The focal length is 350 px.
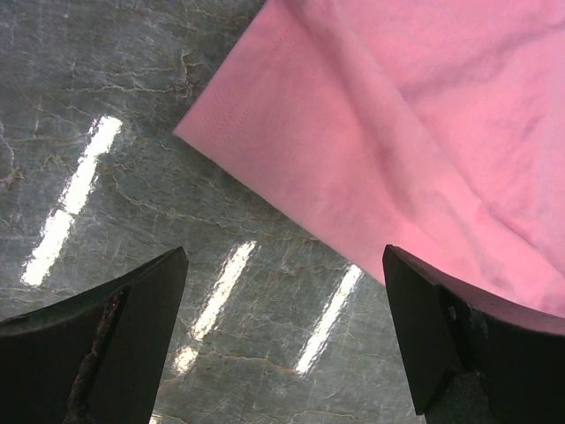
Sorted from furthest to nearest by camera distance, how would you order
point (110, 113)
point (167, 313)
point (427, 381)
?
point (110, 113) > point (167, 313) > point (427, 381)

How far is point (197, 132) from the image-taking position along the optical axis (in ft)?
0.535

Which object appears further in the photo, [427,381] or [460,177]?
[460,177]

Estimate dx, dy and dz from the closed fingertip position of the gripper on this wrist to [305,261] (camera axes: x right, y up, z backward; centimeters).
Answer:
(1.2, -1.1, -6.5)

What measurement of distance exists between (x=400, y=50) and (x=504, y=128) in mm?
99

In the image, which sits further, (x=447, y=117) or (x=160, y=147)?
(x=447, y=117)

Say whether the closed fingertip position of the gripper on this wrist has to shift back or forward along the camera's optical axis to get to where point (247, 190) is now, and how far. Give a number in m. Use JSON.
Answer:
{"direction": "forward", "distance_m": 0.043}

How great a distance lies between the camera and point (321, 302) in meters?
0.225

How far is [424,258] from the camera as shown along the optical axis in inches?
9.42

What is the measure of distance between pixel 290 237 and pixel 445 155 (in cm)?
10.5

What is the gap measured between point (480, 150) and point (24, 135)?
0.262 m

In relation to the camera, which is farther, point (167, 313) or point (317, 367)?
point (317, 367)

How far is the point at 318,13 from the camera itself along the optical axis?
152 mm

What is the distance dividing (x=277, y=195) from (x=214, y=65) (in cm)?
7.4

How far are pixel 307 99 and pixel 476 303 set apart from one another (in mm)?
140

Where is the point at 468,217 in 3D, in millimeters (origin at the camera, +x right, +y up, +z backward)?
(128, -3, -243)

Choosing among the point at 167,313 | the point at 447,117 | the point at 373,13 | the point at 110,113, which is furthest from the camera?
the point at 447,117

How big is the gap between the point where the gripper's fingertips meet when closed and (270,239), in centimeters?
5.5

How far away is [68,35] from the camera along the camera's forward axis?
0.150 meters

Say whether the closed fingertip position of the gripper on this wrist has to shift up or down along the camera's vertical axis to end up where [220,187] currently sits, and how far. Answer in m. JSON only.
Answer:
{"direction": "up", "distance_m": 0.032}

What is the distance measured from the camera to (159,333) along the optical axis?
0.391 ft

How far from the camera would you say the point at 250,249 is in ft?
0.658

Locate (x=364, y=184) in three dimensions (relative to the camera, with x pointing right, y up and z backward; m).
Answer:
(0.047, 0.018, -0.212)

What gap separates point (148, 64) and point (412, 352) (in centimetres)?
16.6

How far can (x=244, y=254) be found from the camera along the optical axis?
20.0 cm

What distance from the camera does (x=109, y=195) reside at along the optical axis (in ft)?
0.557

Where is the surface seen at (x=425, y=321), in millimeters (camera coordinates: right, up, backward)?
(42, -33, -104)
